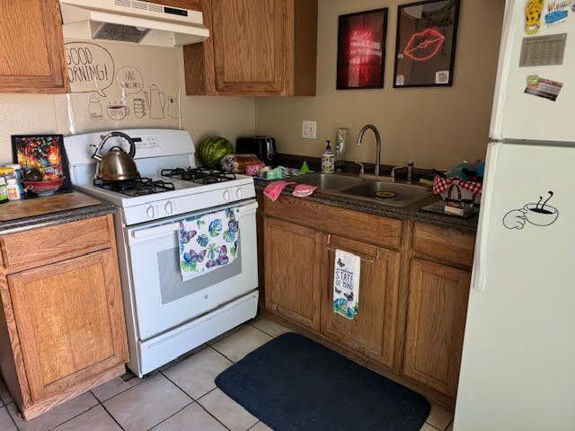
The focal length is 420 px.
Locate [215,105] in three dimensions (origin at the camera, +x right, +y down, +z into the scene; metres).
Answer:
(-0.49, -0.75, 2.85)

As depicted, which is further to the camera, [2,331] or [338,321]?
[338,321]

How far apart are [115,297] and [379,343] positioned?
1279 mm

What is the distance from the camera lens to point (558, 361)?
4.38 feet

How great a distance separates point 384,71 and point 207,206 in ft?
4.11

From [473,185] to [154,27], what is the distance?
5.45 feet

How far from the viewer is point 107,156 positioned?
6.73ft

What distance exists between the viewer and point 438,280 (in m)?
1.73

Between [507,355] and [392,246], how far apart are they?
0.61 metres

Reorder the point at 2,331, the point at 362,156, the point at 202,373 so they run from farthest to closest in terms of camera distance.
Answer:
the point at 362,156 > the point at 202,373 > the point at 2,331

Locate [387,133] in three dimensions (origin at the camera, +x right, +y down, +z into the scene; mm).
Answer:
(582, -477, 2426)

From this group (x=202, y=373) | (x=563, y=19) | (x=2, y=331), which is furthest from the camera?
(x=202, y=373)

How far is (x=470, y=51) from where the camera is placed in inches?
80.5

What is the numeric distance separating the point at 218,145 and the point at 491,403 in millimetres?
2065

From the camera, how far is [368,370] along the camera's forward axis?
2139 millimetres

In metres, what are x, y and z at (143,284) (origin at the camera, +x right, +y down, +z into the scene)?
(-0.67, 0.32, 1.94)

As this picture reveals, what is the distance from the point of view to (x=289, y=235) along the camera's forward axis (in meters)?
2.27

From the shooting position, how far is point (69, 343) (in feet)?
6.06

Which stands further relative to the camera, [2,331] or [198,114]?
[198,114]

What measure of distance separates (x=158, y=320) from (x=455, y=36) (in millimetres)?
2020

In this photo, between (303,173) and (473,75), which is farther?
(303,173)

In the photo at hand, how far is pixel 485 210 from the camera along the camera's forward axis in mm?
1381

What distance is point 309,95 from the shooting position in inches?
106
